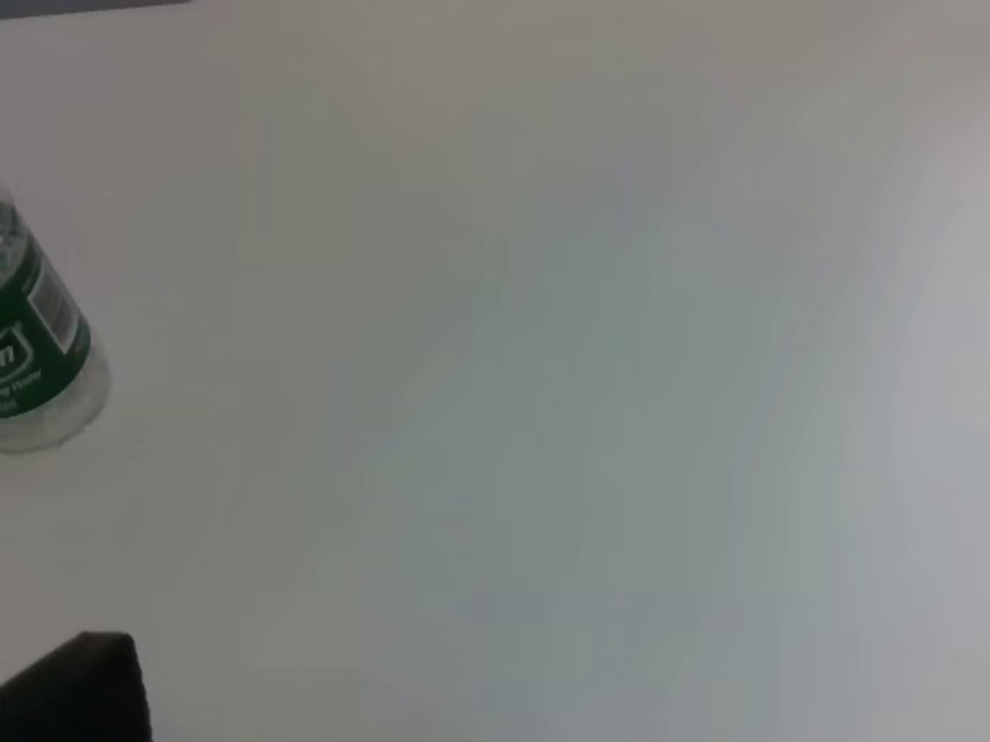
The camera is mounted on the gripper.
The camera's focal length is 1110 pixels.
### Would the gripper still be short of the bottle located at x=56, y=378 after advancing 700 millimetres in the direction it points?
Nope

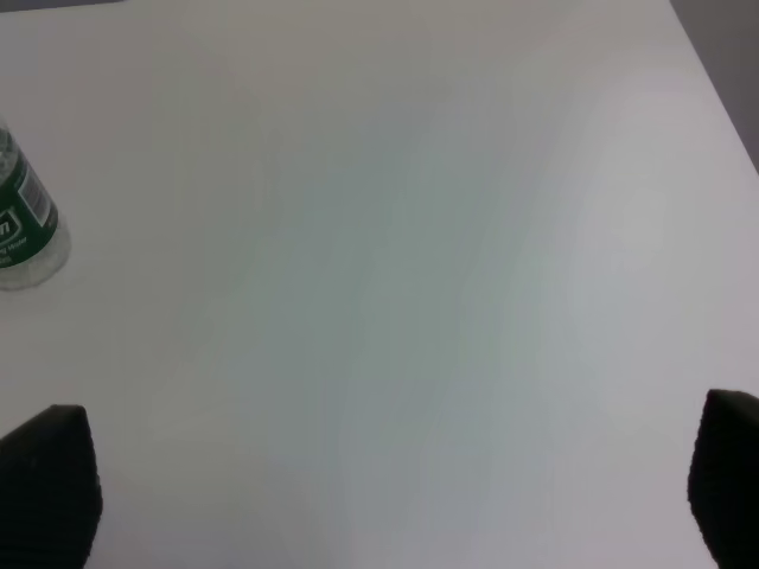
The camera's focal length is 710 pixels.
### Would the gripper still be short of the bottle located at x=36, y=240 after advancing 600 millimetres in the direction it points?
Nope

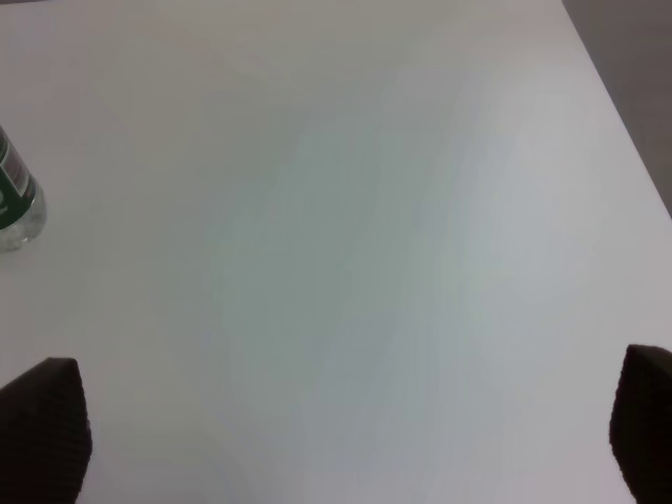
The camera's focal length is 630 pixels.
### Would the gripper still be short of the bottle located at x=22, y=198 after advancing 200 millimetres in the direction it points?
Yep

